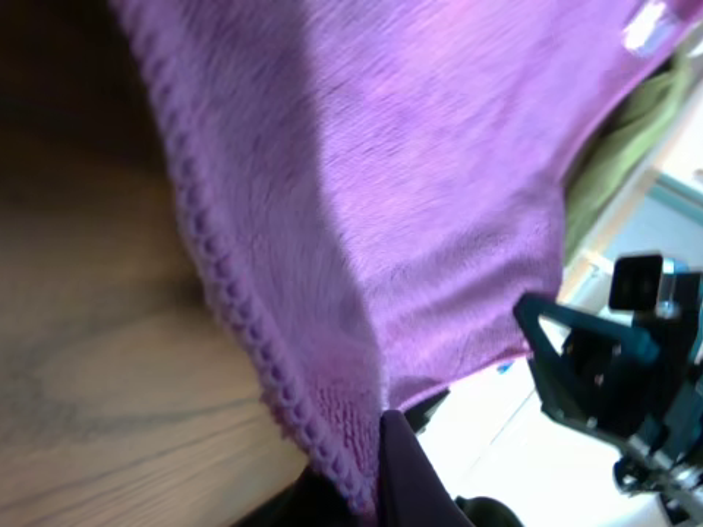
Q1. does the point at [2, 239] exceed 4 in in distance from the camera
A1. nope

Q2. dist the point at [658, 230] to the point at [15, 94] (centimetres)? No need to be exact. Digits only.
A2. 318

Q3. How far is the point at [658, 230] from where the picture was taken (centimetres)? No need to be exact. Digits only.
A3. 267

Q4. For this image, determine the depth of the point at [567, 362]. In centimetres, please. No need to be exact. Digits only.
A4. 27

